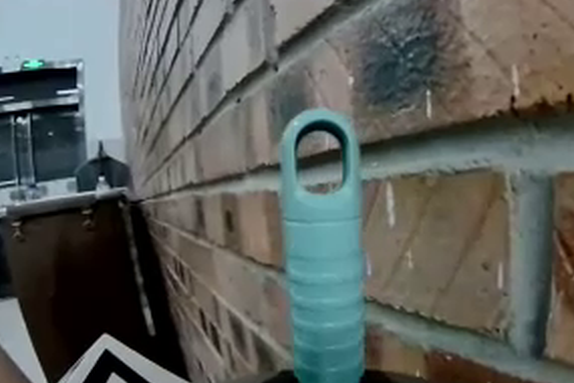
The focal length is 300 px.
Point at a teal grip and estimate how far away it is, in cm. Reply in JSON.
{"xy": [319, 222], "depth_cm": 8.9}
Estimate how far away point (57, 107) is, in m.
3.257
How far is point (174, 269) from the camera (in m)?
0.628
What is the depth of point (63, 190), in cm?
345.1
